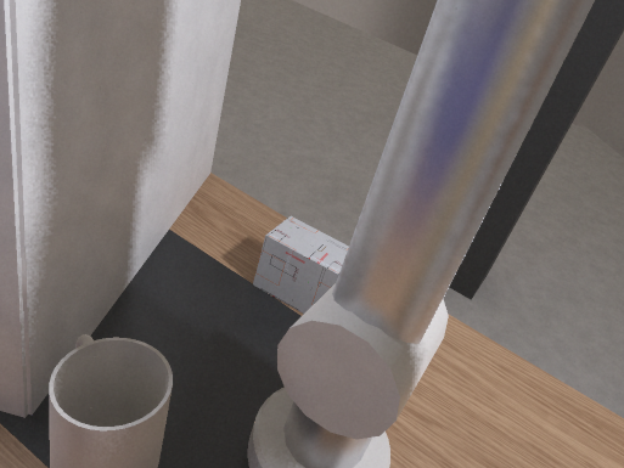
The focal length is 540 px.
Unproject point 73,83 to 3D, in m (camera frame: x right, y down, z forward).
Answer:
(-0.166, -0.105, 0.383)

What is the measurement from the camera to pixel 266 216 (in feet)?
2.788

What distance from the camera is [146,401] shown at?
1.605 ft

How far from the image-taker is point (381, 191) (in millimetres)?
343

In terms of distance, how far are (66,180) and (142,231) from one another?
9.14 inches

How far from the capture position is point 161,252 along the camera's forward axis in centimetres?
71.8

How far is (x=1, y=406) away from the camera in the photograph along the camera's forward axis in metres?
0.488

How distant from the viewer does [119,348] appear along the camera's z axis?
459 millimetres

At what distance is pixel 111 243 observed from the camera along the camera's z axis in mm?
556

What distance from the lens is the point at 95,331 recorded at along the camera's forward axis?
0.588 m

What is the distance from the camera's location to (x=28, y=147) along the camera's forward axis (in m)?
0.354

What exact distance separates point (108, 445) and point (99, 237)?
0.200 metres

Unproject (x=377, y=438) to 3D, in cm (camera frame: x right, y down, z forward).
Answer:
(6.4, 19.7, 52.2)

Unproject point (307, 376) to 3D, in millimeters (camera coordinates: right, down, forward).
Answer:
(-4, 107, 408)
